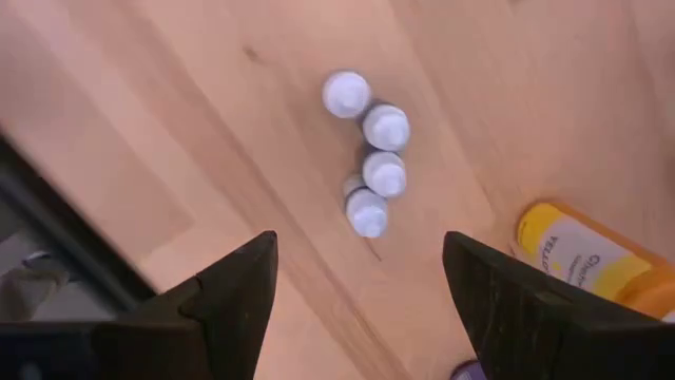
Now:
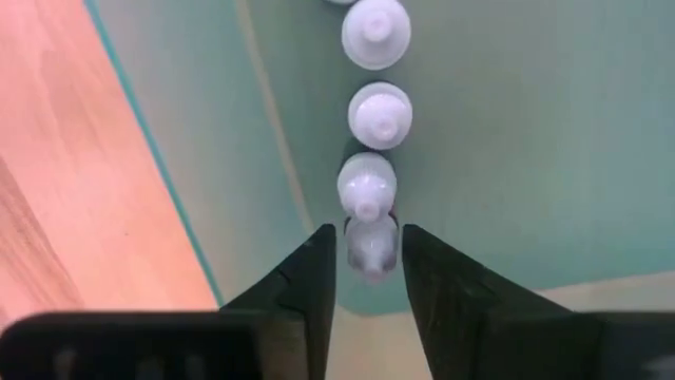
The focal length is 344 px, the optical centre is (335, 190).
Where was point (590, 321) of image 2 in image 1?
on the gripper
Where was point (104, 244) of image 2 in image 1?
out of view
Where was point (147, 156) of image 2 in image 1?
out of view
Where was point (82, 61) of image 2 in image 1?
out of view
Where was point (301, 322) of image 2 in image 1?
on the gripper
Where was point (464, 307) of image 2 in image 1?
on the gripper
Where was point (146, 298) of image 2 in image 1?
out of view
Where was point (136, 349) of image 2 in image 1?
on the gripper
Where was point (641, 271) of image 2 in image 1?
out of view
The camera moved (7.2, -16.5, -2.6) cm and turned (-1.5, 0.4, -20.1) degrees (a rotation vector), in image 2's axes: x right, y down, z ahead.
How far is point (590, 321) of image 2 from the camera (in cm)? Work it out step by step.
Match in image 1: it moves with the camera, so can't triangulate
Estimated depth ≈ 3.7 cm
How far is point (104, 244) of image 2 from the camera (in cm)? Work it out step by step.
Match in image 1: out of view, so can't triangulate
Estimated depth ≈ 15.6 cm
